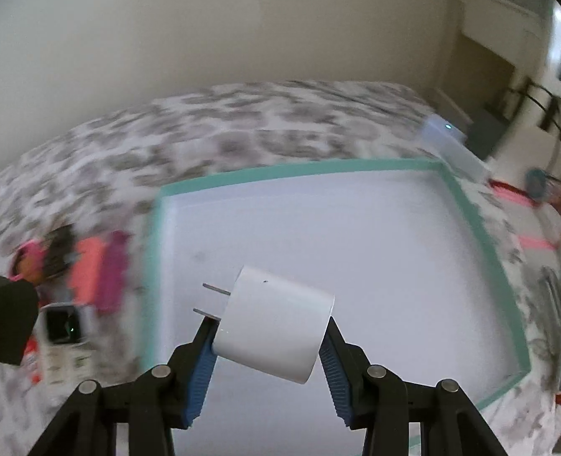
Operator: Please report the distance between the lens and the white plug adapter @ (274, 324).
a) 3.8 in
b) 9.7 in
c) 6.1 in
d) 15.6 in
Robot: a) 3.8 in
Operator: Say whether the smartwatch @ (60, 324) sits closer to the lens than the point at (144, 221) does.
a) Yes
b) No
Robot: a) Yes
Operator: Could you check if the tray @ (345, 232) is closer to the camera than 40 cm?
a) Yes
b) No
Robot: a) Yes
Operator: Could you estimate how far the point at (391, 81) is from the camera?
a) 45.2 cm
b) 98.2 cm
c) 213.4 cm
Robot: a) 45.2 cm
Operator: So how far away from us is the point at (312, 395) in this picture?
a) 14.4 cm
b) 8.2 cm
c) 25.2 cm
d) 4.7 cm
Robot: a) 14.4 cm
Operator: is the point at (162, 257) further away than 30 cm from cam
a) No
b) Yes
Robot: a) No
